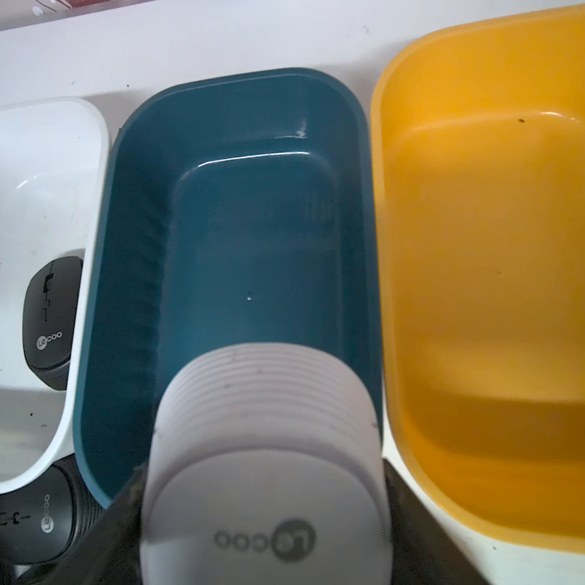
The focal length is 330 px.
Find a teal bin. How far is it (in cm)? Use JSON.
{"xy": [236, 254], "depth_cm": 24.9}
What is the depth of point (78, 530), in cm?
20.8
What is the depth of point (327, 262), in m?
0.234
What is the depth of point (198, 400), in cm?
7.5
